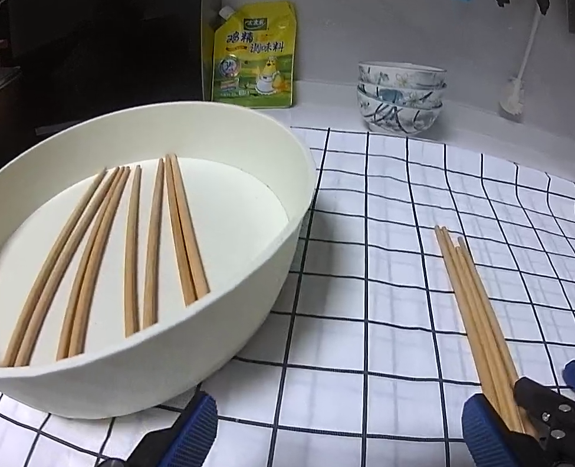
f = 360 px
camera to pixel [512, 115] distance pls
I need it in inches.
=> 20.2 inches.
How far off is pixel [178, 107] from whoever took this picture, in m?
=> About 0.328 metres from the camera.
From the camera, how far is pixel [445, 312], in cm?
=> It's 23.5 centimetres away.
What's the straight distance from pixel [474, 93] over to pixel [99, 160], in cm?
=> roughly 54.7 centimetres
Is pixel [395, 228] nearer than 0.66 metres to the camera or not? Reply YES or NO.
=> YES
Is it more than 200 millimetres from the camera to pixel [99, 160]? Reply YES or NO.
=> YES
